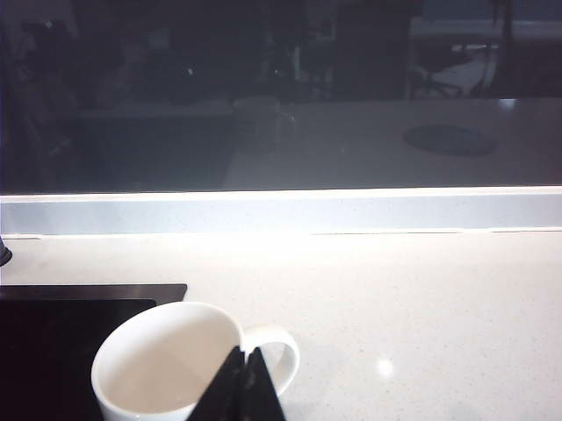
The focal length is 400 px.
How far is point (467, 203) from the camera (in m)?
0.500
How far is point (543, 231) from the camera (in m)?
0.511
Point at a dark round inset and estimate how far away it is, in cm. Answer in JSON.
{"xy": [451, 140], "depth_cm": 49.1}
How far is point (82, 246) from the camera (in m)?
0.510
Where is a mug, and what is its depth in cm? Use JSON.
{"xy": [156, 363], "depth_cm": 26.5}
